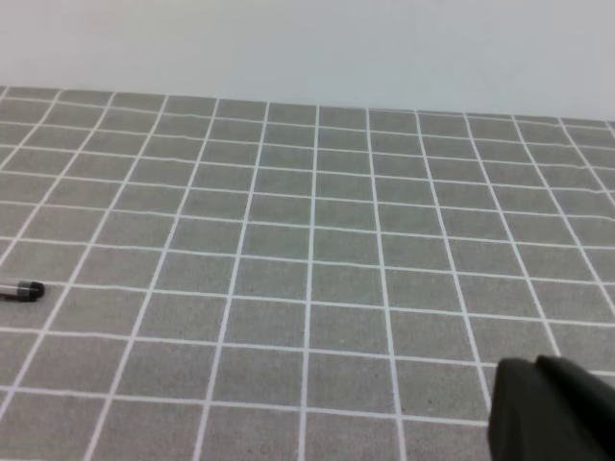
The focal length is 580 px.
Between point <269, 350> and point <50, 422>, the one closer to the camera is point <50, 422>.
In this photo, of the cap at <19, 291> and point <437, 208>, the more distant one is point <437, 208>.
The range from the camera to point <115, 80> is 54.8 cm.
Between point <553, 158> and point <493, 238>, the greater distance from the camera belongs to point <553, 158>.
In camera coordinates, point <558, 182> has a depth of 48.1 cm.
The real-world distance between point <558, 182> and point <493, 238> is approximately 10.9 cm.
